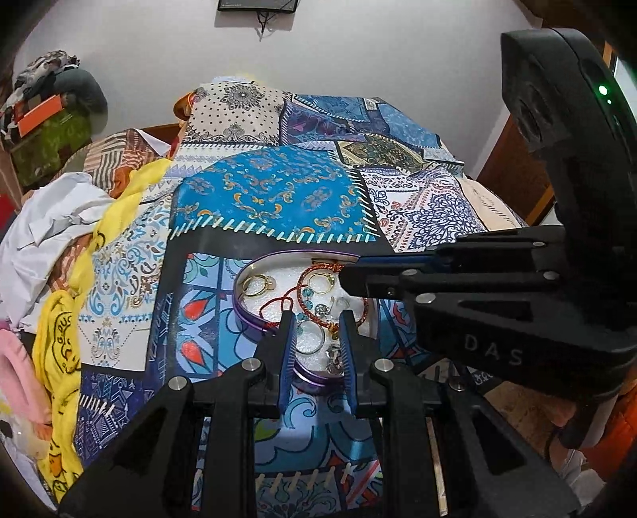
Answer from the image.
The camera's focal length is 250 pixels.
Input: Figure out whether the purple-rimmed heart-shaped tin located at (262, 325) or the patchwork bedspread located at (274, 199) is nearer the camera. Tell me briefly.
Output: Pretty sure it's the purple-rimmed heart-shaped tin.
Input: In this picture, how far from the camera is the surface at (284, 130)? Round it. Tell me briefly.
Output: The depth is 53 cm.
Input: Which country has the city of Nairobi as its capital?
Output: Nairobi is the capital of Kenya.
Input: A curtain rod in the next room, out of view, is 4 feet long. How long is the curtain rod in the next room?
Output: The curtain rod is 4 feet long.
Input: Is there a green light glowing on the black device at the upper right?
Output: Yes, a small green one.
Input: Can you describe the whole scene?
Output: Black gripper arms reach over a bed covered in a colourful, mostly blue patterned spread. Between them sits an open container of rings and bracelets. Yellow and white fabrics lie on the left, with more clutter behind them and a plain pale wall at the back.
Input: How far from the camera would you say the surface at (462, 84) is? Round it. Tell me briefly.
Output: Roughly 123 cm from the viewpoint.
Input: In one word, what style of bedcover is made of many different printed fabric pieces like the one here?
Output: Patchwork
